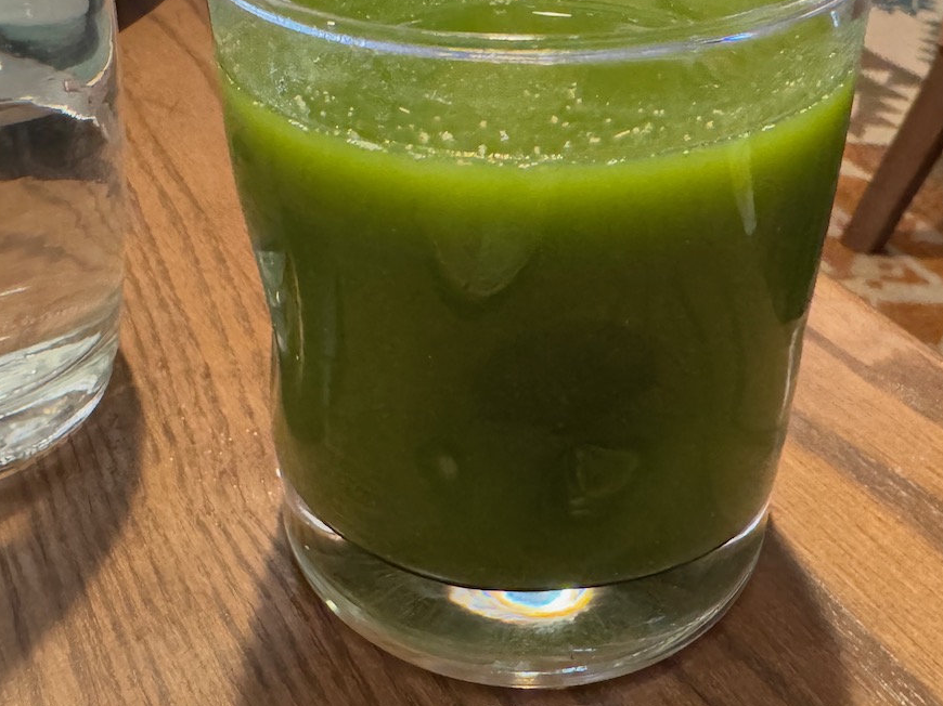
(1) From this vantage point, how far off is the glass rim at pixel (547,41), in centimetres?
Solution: 18.8
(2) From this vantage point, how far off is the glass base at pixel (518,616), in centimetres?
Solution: 22.8
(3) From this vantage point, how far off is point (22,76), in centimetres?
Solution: 26.2
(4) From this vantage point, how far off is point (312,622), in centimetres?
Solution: 23.9
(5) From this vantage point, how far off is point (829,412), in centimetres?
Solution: 27.8
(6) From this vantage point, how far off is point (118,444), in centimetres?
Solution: 27.0
